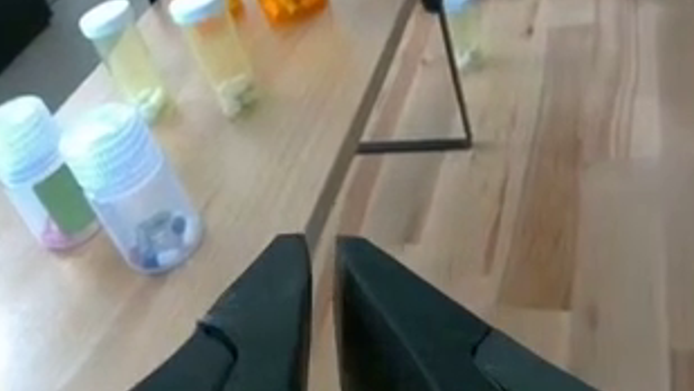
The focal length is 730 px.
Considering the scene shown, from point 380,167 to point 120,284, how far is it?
0.28 metres

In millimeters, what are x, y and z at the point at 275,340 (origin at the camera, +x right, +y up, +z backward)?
(-7, -14, -72)

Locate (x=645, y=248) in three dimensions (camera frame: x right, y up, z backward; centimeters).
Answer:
(15.7, -2.7, -40.9)

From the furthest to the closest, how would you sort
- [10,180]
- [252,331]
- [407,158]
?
1. [407,158]
2. [10,180]
3. [252,331]

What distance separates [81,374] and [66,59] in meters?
2.91

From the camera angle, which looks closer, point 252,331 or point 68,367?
point 252,331

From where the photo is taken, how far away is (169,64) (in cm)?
40.7

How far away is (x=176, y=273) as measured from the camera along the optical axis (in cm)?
27.4

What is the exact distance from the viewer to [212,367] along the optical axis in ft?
0.22

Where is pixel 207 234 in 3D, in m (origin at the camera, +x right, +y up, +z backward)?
(-0.055, -0.015, -0.285)

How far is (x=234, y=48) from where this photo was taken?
0.33 metres

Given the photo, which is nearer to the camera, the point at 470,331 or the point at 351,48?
the point at 470,331

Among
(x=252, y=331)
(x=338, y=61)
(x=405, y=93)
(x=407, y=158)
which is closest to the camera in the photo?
(x=252, y=331)

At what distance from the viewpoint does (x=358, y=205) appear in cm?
49.9

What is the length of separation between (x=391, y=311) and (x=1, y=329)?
0.805 feet

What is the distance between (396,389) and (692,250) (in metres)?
0.37

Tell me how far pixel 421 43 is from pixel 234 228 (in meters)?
0.39

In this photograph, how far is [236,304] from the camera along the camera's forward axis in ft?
0.27

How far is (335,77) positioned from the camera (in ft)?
1.13

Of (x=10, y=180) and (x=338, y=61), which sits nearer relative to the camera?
(x=10, y=180)

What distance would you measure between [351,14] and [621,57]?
243 millimetres

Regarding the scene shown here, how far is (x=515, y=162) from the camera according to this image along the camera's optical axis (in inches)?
19.19

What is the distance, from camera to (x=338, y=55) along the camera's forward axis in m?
0.36
